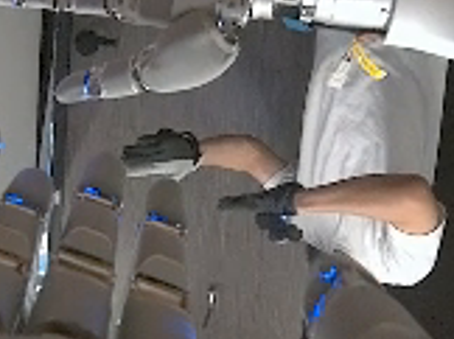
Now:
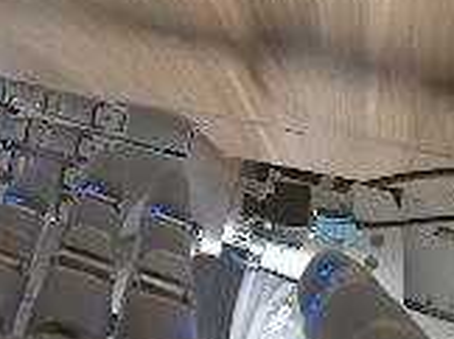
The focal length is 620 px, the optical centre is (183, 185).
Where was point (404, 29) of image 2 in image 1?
out of view
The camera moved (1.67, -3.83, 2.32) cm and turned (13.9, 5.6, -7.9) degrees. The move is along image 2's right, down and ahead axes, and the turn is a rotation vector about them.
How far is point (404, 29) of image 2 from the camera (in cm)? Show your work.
Same point in image 1: out of view, so can't triangulate
Depth by eye ≈ 32.5 cm
